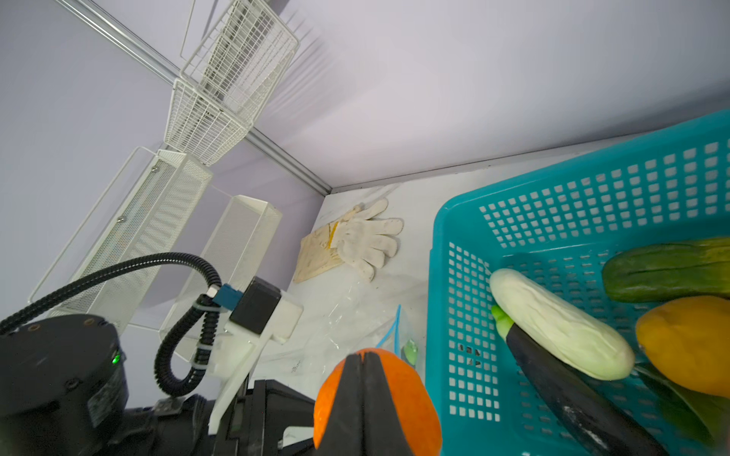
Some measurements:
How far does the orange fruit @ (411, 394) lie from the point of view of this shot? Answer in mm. 86 millimeters.
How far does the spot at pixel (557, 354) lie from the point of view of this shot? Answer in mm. 241 millimeters.
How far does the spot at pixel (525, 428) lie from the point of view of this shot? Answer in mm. 259 millimeters.
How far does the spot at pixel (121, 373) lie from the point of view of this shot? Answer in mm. 146 millimeters.
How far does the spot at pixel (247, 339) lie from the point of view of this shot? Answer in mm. 182 millimeters.
